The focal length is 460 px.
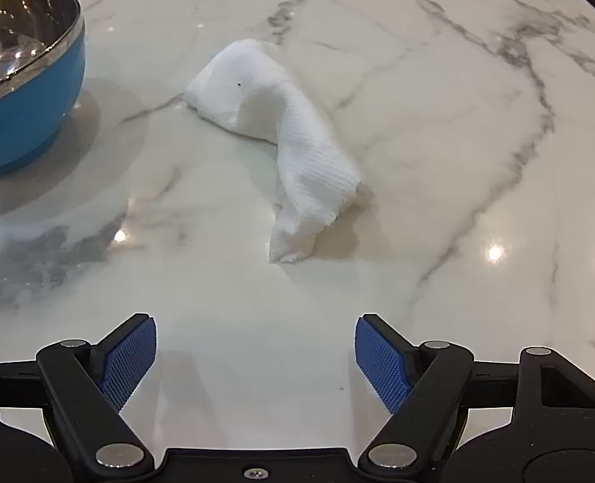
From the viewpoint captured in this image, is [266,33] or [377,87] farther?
[266,33]

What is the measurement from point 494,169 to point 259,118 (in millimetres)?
136

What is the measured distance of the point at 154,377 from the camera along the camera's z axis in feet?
0.547

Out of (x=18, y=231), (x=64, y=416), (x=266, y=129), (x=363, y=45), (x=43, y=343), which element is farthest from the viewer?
(x=363, y=45)

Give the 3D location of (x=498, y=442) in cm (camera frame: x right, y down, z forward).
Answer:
(3.0, 3.0, 6.0)

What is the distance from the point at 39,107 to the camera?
0.624ft

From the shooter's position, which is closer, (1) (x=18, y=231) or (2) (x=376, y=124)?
(1) (x=18, y=231)

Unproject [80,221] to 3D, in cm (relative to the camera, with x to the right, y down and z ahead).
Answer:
(-10.5, -0.9, 20.8)

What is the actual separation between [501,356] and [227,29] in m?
0.289

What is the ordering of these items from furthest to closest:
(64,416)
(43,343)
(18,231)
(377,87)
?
(377,87) → (18,231) → (43,343) → (64,416)

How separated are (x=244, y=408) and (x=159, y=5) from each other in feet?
1.110

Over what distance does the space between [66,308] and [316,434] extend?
11.5 centimetres

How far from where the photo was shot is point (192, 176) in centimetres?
23.1

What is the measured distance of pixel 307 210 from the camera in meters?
0.188

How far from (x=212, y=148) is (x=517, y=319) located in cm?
17.6

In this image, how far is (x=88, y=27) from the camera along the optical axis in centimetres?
32.8

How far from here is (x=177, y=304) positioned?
0.187 meters

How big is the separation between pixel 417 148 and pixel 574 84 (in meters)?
0.191

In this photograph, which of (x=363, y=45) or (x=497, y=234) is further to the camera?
(x=363, y=45)

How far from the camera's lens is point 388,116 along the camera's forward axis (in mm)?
270

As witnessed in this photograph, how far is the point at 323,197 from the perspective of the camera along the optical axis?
0.184m

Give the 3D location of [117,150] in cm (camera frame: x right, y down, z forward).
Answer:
(-9.8, -4.9, 23.9)

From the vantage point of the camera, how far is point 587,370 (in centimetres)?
17.7
